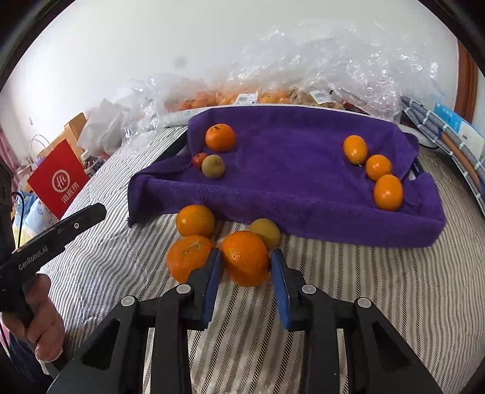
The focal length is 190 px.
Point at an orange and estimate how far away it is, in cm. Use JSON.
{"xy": [245, 252], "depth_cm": 10.8}
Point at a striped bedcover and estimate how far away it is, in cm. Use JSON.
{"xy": [236, 361], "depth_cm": 9.5}
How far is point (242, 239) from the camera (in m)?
0.12
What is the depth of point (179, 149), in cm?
25.0
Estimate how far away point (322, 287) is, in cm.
12.3
